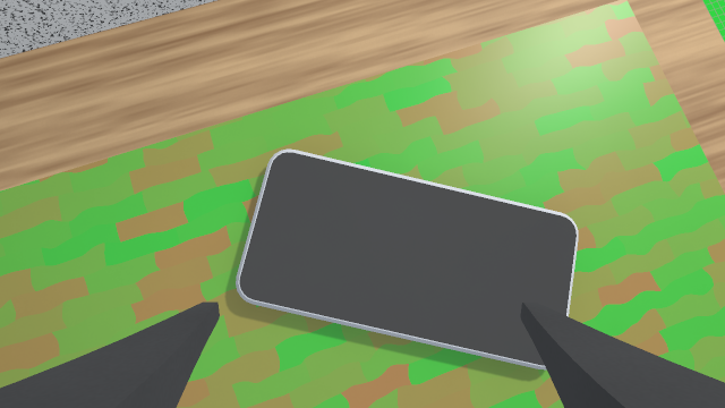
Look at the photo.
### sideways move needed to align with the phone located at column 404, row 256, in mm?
16 millimetres to the right

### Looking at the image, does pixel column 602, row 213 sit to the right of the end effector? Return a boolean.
true

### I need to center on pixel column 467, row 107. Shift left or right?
right

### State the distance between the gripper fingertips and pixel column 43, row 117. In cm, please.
18.8 centimetres

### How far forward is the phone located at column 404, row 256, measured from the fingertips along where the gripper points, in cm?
8.1 centimetres

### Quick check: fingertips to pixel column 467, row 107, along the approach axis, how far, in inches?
4.9 inches

